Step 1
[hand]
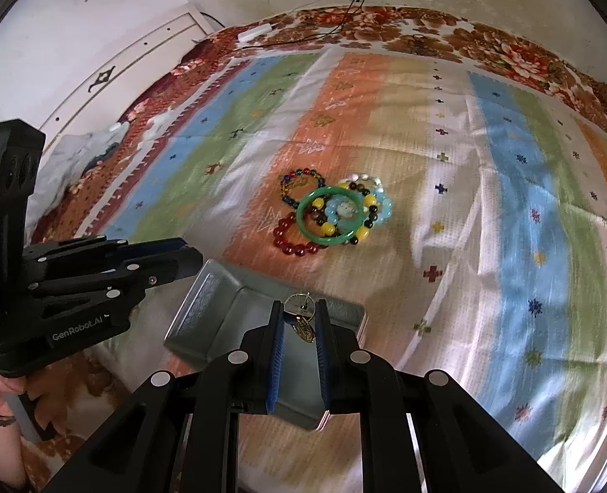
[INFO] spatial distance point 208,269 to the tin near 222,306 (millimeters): 47
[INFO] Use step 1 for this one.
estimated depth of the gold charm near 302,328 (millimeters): 121
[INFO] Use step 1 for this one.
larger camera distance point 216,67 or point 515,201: point 216,67
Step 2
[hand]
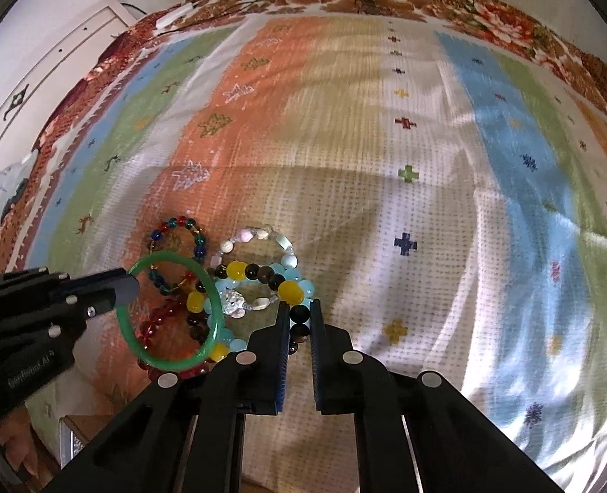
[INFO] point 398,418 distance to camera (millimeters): 51
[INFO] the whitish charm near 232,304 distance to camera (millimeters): 159
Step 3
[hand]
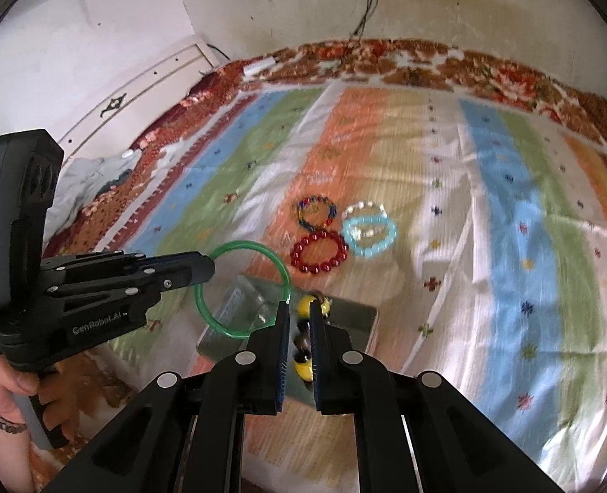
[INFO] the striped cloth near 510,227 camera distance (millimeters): 263
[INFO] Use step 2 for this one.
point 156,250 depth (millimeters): 189
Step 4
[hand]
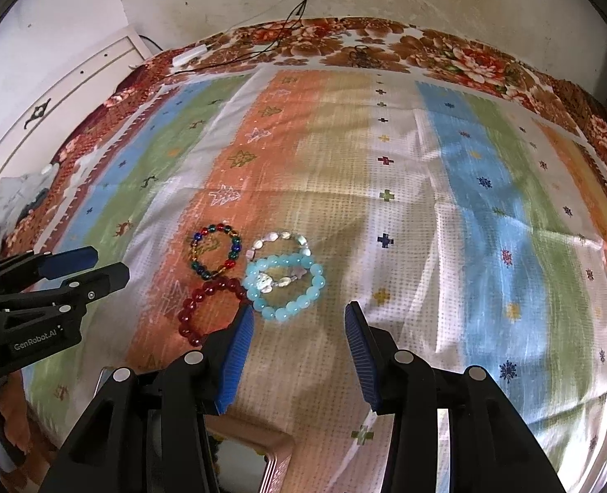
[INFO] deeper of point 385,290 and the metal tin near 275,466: point 385,290
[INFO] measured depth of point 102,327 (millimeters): 206
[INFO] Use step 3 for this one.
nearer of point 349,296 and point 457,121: point 349,296
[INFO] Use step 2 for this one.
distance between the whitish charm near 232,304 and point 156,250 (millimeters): 90
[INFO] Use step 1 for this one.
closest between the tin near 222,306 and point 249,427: point 249,427
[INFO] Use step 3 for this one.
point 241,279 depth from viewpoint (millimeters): 244
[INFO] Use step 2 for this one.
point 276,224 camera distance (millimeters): 179
